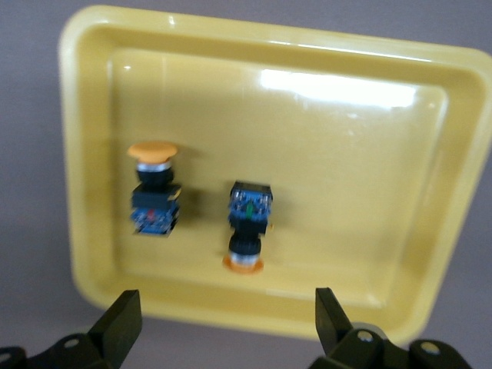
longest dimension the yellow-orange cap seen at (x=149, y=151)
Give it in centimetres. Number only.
3.8
